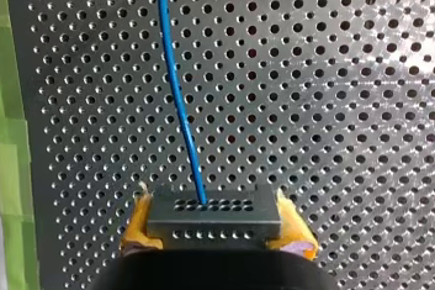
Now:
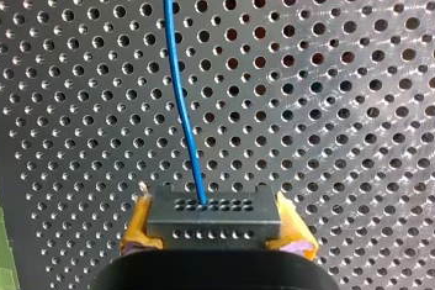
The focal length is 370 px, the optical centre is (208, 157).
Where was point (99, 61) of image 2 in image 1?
[131, 152]
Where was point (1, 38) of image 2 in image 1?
[58, 132]
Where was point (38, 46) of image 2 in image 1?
[86, 139]
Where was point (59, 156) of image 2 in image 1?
[92, 221]
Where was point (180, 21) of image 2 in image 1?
[194, 127]
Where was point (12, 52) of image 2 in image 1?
[65, 142]
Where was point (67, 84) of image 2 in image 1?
[104, 167]
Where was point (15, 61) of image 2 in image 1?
[66, 148]
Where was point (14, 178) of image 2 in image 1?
[52, 238]
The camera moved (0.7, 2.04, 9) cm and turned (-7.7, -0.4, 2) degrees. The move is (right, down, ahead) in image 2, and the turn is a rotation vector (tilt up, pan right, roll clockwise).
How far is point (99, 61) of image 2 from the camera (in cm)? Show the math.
In image 1: (131, 152)
Lens distortion: small
Corrected for the turn = (131, 152) rotated by (7.7, 0.4, -2) degrees = (132, 105)
Disparity in y = 105 − 61 = 44 px
Pixels from centre = 105 − 157 = -52 px
Depth = (focal length × move down − pixels from centre × move ahead) / disparity = (370 × 2.04 − (-52) × 9) / 44 = (754.8 − (-468)) / 44 = 1222.8 / 44 = 27.8 cm
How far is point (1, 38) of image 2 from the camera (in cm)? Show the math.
In image 1: (58, 132)
Lens distortion: small
Corrected for the turn = (58, 132) rotated by (7.7, 0.4, -2) degrees = (57, 87)
Disparity in x = 57 − 1 = 56 px
Pixels from centre = 57 − 208 = -151 px
Depth = (focal length × move right − pixels from centre × move ahead) / disparity = (370 × 0.7 − (-151) × 9) / 56 = (259 − (-1359)) / 56 = 1618 / 56 = 28.9 cm
